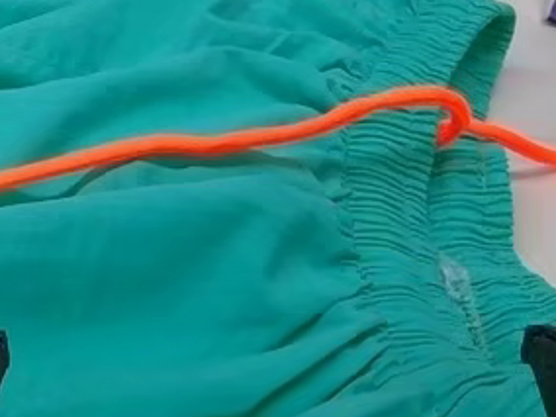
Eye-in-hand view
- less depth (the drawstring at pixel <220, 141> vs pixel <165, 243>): Pixel <165, 243>.
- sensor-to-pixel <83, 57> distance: 10.6 inches.
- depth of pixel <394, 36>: 12.2 inches.
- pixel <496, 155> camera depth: 10.6 inches.
